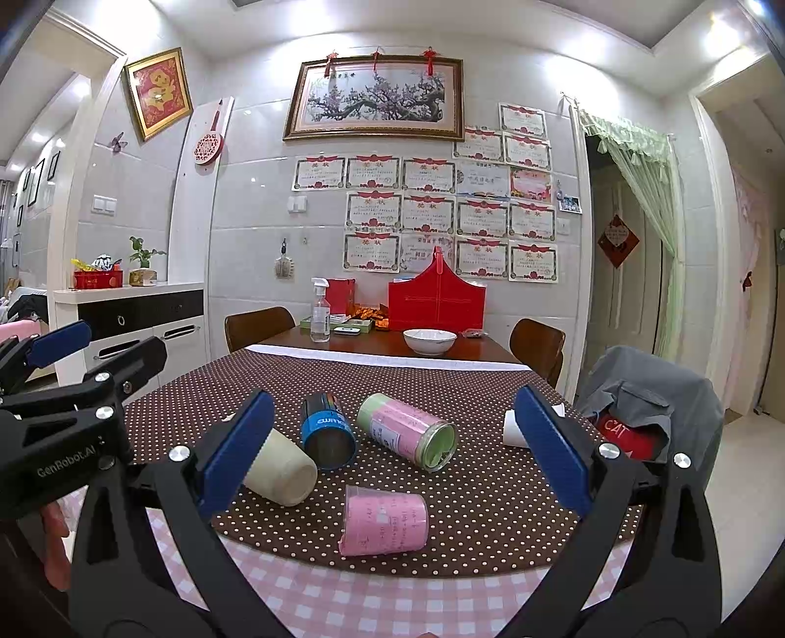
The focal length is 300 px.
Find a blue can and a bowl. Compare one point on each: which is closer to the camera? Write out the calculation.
Blue can: at (325, 430), depth ≈ 33.0 cm
Bowl: at (426, 342), depth ≈ 89.9 cm
Depths: 33.0 < 89.9
Answer: blue can
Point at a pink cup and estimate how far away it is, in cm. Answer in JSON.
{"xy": [380, 521], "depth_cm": 19.4}
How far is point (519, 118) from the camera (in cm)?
136.6
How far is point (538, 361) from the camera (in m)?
1.02
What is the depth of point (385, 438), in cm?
36.8
